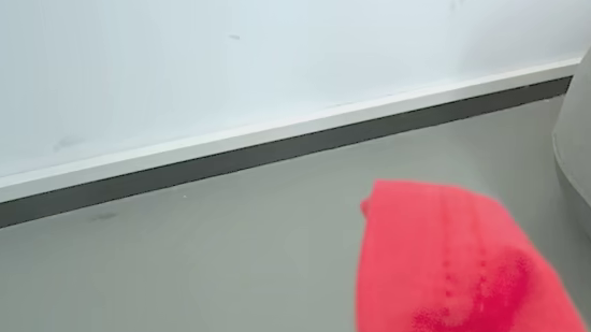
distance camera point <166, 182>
743mm
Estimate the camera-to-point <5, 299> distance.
654mm
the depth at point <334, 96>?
729mm
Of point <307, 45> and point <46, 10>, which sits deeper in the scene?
Point <307, 45>
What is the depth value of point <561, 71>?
796mm
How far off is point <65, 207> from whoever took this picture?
729mm
